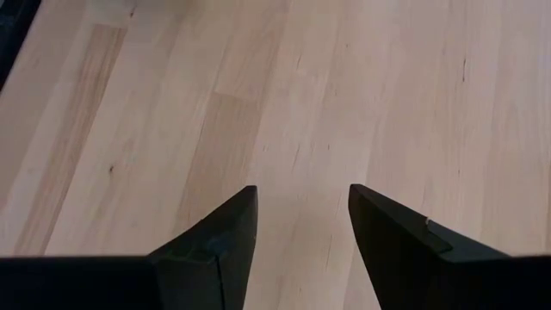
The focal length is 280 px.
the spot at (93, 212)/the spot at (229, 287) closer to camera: The spot at (229, 287).
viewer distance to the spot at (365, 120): 23.4 cm.
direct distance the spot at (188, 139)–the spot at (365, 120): 14.8 cm.
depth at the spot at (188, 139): 23.4 cm.
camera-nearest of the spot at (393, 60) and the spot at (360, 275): The spot at (360, 275).
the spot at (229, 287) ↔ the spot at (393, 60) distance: 24.0 cm.
